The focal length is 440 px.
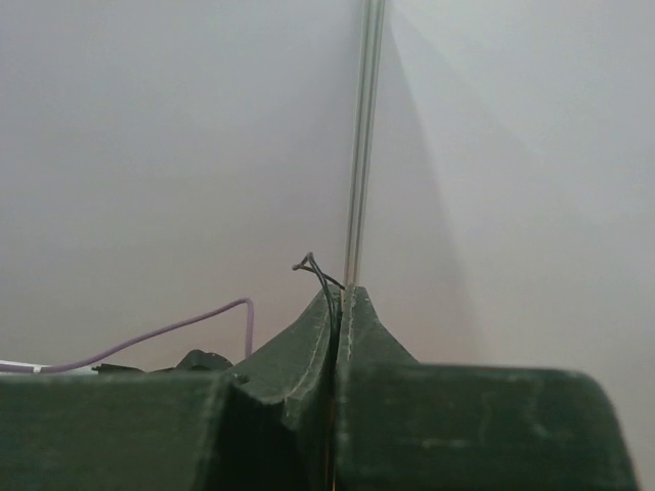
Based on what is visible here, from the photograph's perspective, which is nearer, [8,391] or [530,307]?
[8,391]

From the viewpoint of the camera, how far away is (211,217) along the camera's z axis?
909 mm

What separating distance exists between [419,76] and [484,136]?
0.205 metres

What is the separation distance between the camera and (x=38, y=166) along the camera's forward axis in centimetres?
71.8

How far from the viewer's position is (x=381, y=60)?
96.4cm

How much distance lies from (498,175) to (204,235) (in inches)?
23.03

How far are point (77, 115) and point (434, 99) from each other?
63.5cm

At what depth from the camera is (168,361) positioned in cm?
95.2

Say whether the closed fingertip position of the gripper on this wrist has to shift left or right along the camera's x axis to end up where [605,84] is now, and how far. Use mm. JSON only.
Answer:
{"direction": "right", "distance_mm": 397}

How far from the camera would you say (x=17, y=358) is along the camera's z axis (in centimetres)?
78.9

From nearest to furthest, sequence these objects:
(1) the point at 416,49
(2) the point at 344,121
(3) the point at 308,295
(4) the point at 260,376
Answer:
(4) the point at 260,376 → (1) the point at 416,49 → (2) the point at 344,121 → (3) the point at 308,295

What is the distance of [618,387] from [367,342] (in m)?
0.738

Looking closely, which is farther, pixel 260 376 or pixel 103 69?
pixel 103 69

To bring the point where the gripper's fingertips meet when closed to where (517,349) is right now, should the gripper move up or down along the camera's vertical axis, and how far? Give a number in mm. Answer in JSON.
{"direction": "down", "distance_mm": 175}

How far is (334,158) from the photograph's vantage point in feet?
3.394

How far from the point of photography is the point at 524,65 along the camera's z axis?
69.7 cm

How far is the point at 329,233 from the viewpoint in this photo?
1.098 m

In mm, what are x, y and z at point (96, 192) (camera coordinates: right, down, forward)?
(-394, -91, 776)

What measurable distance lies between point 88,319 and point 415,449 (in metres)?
0.929

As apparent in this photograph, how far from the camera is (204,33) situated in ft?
2.599

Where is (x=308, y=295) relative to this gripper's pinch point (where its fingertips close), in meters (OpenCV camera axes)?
(-0.049, 0.108, 0.971)

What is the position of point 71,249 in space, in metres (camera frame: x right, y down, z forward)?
(-0.440, 0.006, 0.783)

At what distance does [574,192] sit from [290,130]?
1.872ft

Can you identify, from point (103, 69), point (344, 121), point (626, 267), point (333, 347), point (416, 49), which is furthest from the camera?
point (344, 121)

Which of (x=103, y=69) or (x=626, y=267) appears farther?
(x=103, y=69)

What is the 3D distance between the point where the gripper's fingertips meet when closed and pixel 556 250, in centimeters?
66.5

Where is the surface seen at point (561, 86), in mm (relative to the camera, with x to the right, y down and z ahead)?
(363, -247, 652)
